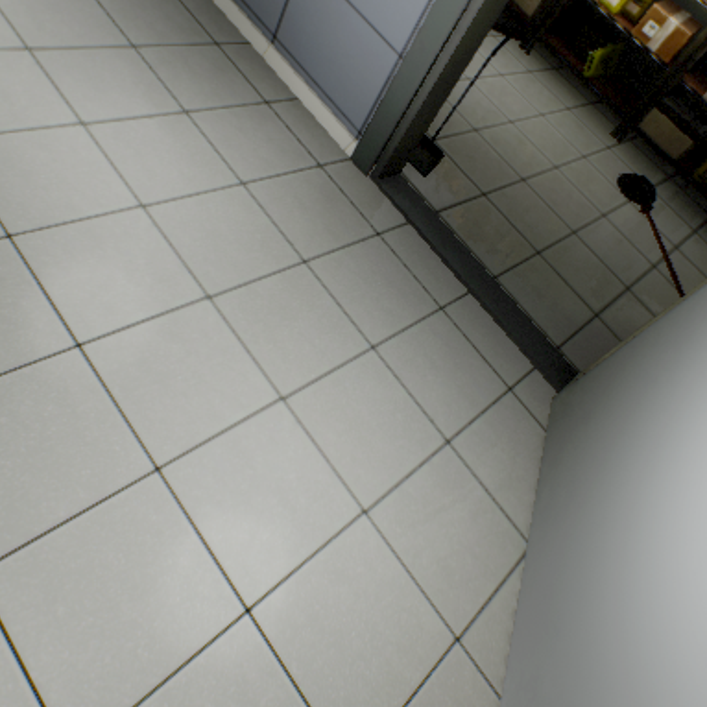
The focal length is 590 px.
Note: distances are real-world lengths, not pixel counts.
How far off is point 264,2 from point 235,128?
2.98ft

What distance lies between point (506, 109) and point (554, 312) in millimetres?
2031

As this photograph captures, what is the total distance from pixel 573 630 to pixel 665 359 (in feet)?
3.17

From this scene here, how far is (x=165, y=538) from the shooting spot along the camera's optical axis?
6.09ft

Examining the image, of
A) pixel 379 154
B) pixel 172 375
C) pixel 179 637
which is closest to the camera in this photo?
pixel 179 637

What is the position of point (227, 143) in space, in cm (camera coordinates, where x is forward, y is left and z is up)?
(285, 61, 105)

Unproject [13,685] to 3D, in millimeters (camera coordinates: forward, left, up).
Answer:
(1566, 796, -771)

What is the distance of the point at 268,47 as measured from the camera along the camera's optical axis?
130 inches

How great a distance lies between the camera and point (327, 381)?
2.37 metres

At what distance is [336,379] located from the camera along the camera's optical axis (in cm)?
239

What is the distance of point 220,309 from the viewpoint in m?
2.34

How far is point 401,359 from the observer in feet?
8.48

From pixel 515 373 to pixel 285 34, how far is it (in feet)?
7.45

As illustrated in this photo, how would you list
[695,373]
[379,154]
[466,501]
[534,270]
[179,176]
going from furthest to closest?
[534,270], [379,154], [179,176], [466,501], [695,373]

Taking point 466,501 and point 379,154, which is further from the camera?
point 379,154

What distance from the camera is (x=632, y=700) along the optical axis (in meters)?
1.49

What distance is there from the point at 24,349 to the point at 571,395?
2.13 meters

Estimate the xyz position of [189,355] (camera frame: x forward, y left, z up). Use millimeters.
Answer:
(2186, 583, 9)

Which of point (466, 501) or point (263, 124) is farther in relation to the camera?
point (263, 124)

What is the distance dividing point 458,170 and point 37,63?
2306 mm

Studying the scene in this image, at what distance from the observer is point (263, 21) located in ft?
10.7

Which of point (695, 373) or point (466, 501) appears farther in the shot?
point (466, 501)

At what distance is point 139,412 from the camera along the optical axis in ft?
6.60
